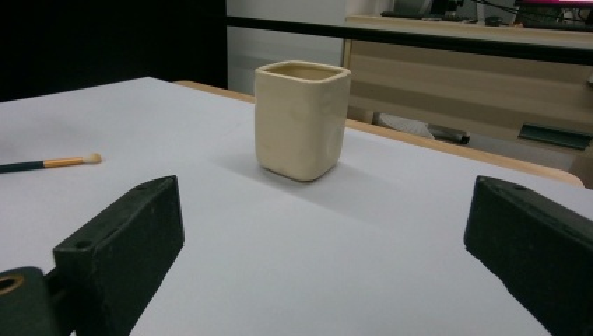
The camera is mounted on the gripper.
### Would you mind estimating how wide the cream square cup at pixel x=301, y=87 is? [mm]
93mm

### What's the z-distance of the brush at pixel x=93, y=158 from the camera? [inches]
13in

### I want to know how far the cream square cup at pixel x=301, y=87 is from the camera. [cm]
27cm

